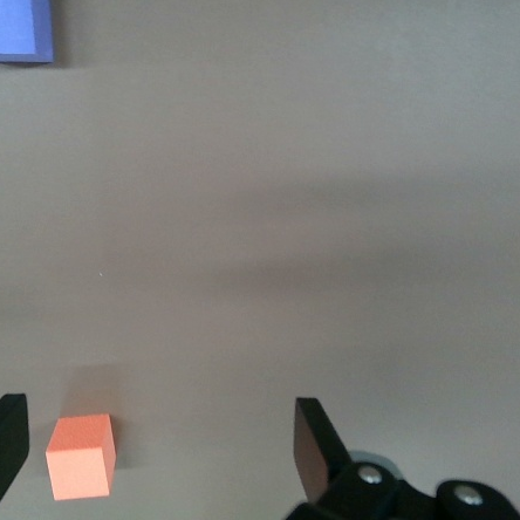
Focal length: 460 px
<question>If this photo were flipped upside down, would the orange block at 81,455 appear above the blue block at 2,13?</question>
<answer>Yes.</answer>
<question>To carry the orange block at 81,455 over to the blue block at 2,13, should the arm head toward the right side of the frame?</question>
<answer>No.</answer>
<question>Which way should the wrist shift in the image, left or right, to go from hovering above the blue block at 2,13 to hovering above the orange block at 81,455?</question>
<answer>Right.</answer>
